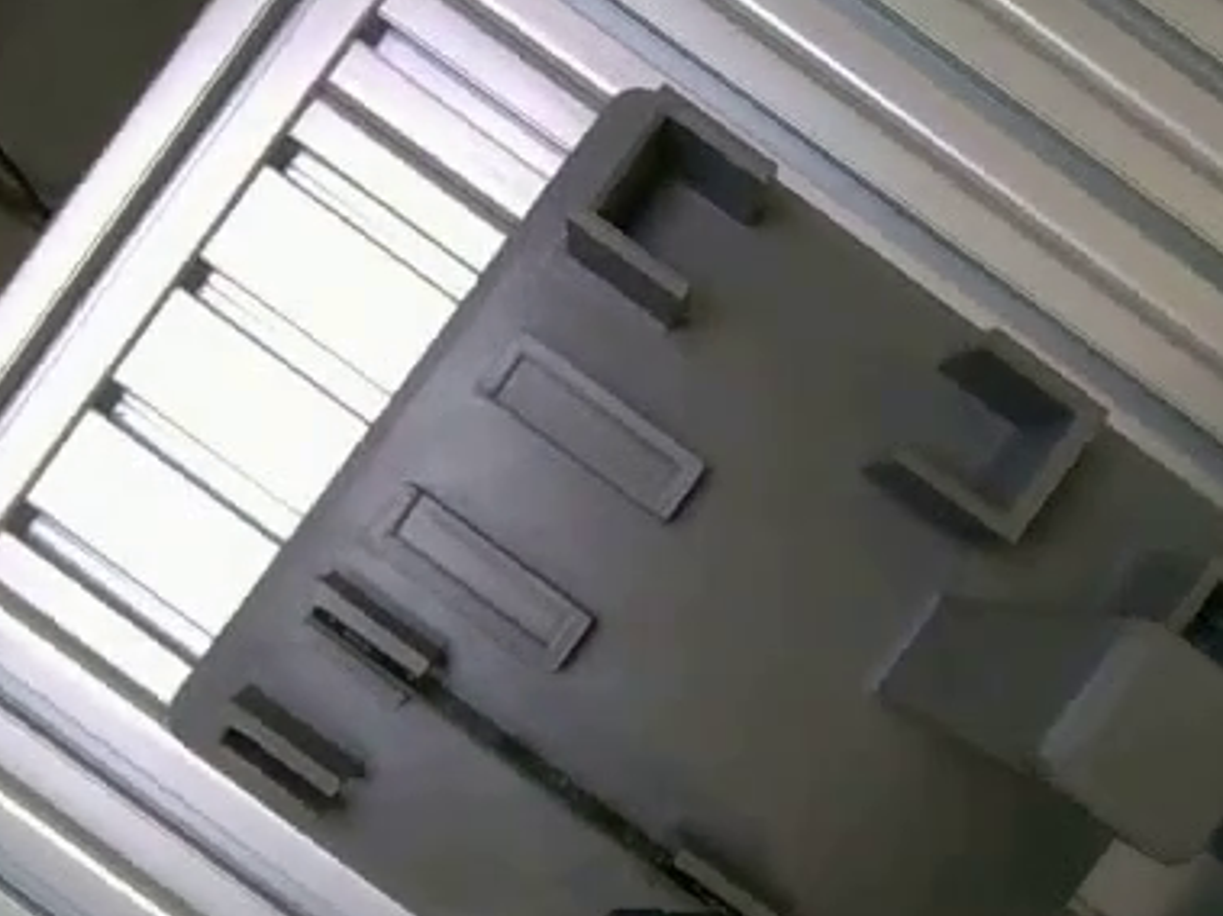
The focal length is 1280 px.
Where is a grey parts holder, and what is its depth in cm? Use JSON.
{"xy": [595, 640], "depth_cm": 32.5}
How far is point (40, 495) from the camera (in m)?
0.337
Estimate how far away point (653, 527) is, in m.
0.325
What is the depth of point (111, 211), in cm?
33.4
